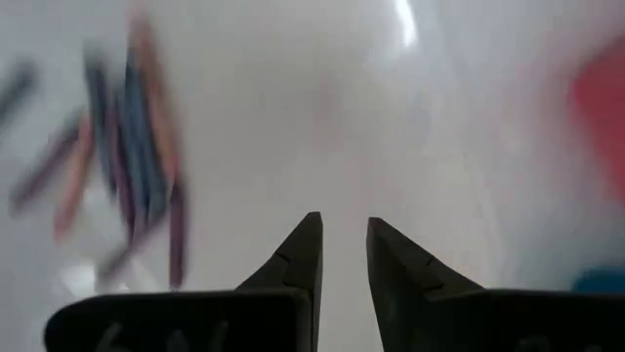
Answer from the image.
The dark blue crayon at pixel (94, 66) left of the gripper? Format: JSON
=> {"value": true}
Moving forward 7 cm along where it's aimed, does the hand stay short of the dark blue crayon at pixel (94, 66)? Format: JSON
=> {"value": true}
